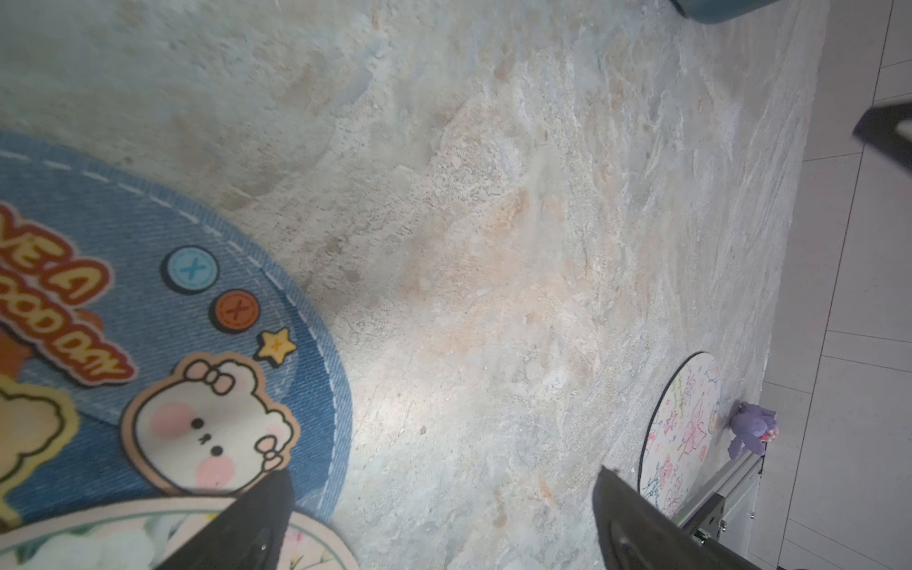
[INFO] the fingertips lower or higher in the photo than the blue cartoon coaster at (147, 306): lower
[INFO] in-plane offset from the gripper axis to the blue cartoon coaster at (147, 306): 9 centimetres left, 4 centimetres up
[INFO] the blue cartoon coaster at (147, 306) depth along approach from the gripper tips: 2 centimetres
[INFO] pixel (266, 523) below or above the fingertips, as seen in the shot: below
